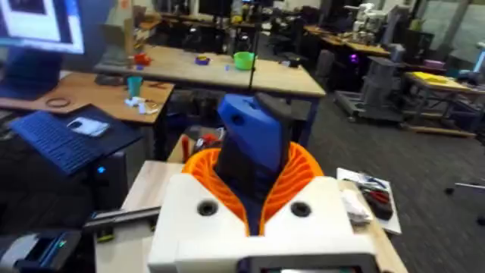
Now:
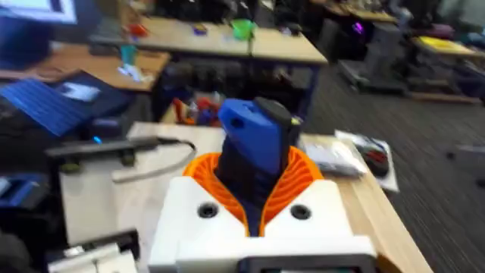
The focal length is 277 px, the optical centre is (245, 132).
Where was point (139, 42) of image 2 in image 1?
[143, 71]
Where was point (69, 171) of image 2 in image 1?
[103, 240]
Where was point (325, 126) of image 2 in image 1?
[324, 157]
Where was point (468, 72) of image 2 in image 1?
[462, 106]
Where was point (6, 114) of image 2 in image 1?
[6, 138]
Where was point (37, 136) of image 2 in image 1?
[36, 161]
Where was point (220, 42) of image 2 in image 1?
[221, 73]
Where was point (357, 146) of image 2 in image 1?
[358, 185]
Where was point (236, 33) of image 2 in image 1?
[237, 64]
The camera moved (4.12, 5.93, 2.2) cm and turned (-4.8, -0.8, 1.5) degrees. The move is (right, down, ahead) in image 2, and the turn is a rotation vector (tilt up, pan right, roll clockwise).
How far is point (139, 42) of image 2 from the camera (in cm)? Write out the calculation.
Match in image 1: (143, 71)
Lens distortion: small
Without the rotation = (143, 71) rotated by (4.8, 0.8, -1.5) degrees = (143, 49)
Parallax in y = 49 - 42 = 7 px, too small to triangulate
Depth ~ 214.1 cm
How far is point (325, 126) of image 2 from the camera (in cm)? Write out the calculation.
Match in image 1: (324, 157)
Lens distortion: small
Without the rotation = (324, 157) rotated by (4.8, 0.8, -1.5) degrees = (328, 132)
Parallax in y = 132 - 126 = 6 px, too small to triangulate
Depth ~ 300.4 cm
